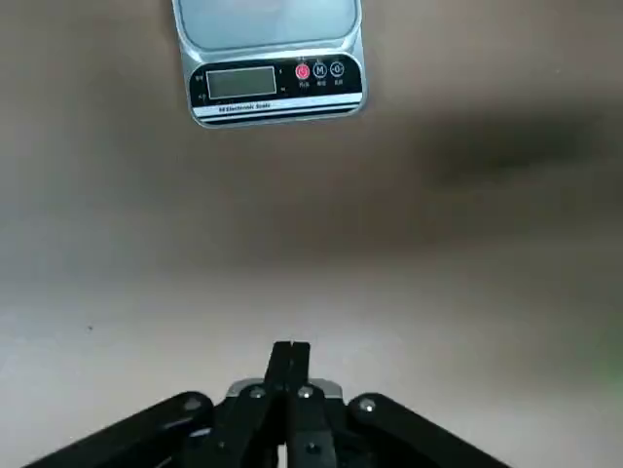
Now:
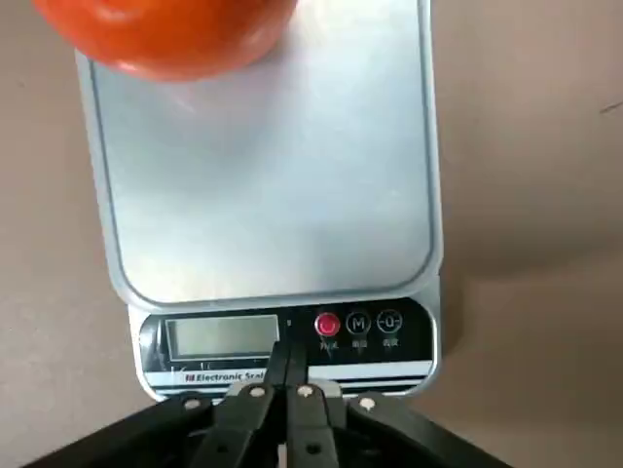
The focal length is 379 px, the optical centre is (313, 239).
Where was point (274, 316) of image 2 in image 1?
[272, 67]
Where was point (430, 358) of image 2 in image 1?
[361, 91]
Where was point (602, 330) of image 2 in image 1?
[454, 86]
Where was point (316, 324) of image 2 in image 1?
[296, 71]
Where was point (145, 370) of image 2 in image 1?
[193, 105]
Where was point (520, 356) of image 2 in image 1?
[412, 103]
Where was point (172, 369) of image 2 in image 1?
[210, 104]
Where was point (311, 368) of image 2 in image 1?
[294, 99]
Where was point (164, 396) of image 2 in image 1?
[207, 123]
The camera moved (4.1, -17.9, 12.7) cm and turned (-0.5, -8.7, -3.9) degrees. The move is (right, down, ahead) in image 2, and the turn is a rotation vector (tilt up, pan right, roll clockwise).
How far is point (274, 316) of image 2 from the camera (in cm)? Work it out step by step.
Match in image 1: (272, 67)
Lens distortion: small
Without the rotation = (272, 67) rotated by (0.5, 8.7, 3.9) degrees = (342, 63)
Parallax in y = 63 - 316 = -253 px
Pixels from centre = 63 - 239 = -176 px
Depth = (focal length · move down - pixels from centre · move ahead) / parallax = (379 · (-17.9) - (-176) · 12.7) / (-253) = (-6784.1 - (-2235.2)) / (-253) = -4548.9 / (-253) = 18.0 cm
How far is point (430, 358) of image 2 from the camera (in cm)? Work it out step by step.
Match in image 1: (361, 91)
Lens distortion: small
Without the rotation = (361, 91) rotated by (0.5, 8.7, 3.9) degrees = (432, 88)
Parallax in y = 88 - 358 = -270 px
Pixels from centre = 88 - 239 = -151 px
Depth = (focal length · move down - pixels from centre · move ahead) / parallax = (379 · (-17.9) - (-151) · 12.7) / (-270) = (-6784.1 - (-1917.7)) / (-270) = -4866.4 / (-270) = 18.0 cm
